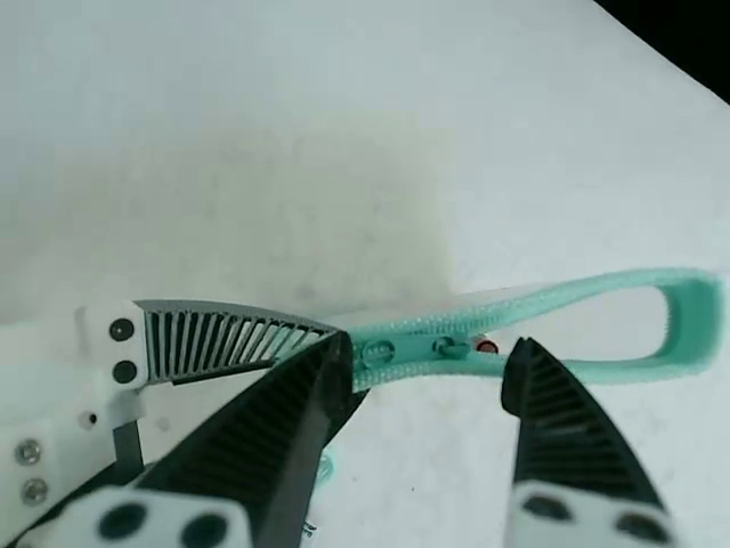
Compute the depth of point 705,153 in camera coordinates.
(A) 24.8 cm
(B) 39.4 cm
B
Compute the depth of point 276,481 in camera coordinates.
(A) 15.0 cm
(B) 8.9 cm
B
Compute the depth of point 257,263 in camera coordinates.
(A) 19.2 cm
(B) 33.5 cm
B
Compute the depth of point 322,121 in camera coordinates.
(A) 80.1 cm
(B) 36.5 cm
B
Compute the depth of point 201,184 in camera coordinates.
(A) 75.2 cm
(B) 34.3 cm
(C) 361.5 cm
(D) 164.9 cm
B
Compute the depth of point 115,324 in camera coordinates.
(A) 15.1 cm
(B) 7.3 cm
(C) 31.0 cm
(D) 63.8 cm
A
